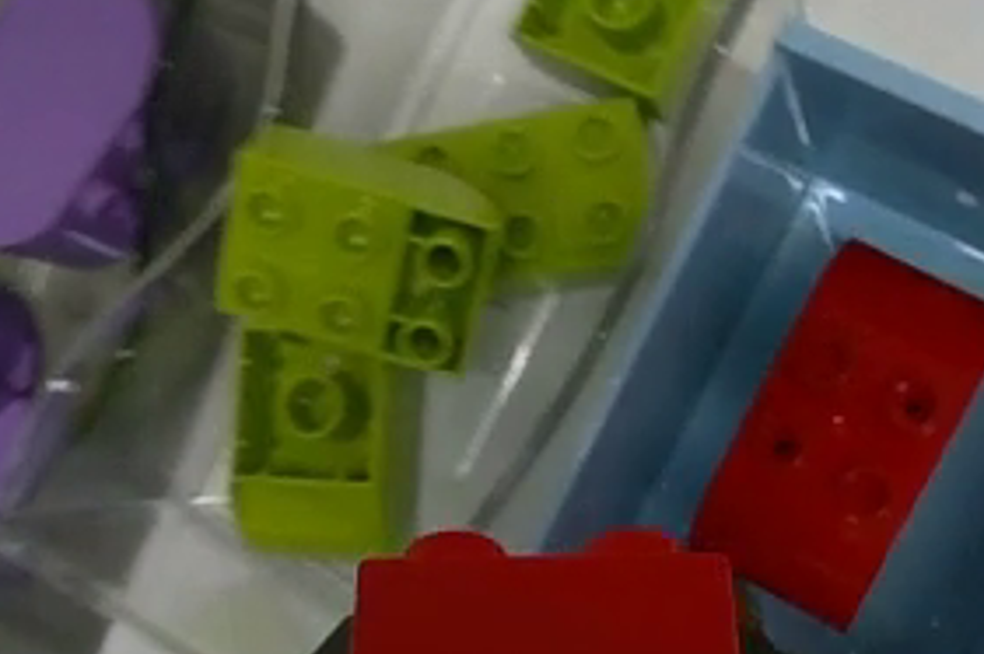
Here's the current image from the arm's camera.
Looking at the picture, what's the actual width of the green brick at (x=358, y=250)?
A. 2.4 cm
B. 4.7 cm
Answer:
B
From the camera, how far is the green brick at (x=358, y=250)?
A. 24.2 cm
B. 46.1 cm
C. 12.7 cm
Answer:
A
